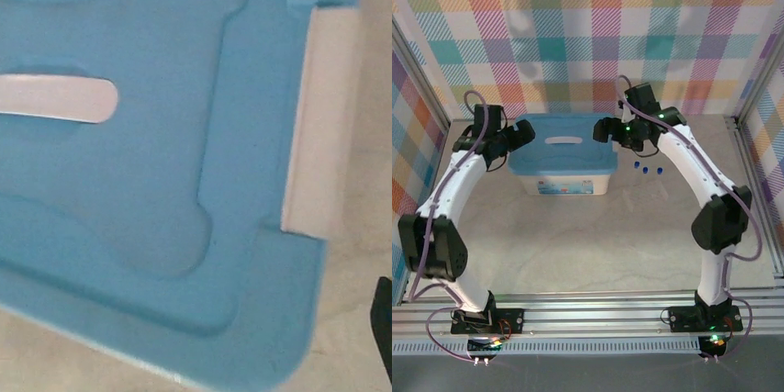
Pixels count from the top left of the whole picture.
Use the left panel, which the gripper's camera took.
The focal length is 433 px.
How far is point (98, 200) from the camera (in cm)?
21.8
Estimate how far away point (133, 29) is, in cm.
22.6
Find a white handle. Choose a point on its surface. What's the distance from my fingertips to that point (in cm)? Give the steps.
Where the fingertips would meet: pixel (171, 301), depth ≈ 9.3 cm
White handle: pixel (44, 99), depth ≈ 24.4 cm
Ahead = object depth − fingertip depth = 24.4 − 9.3 = 15.1 cm
Right of the fingertips ≈ -7.0 cm
Down from the fingertips ≈ -5.7 cm
Distance = √(ahead² + right² + down²) = √(15.1² + (-7.0)² + (-5.7)²) = 17.6 cm
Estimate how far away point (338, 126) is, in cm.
17.0
